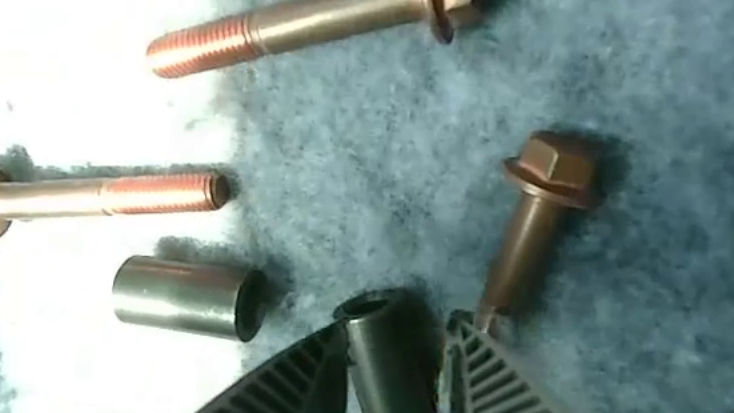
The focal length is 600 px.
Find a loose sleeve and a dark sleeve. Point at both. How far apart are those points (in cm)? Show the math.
Loose sleeve: pixel (189, 299), depth: about 14.1 cm
Dark sleeve: pixel (393, 383), depth: about 13.5 cm
Difference in the image plane: about 5.1 cm
Depth difference = 14.1 - 13.5 = 0.6 cm
Straight-line distance = sqrt(difference in the image plane^2 + depth difference^2) = sqrt(5.1^2 + 0.6^2) = 5.1 cm
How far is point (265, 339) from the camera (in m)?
0.156
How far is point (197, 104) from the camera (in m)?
0.140
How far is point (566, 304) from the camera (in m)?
0.134
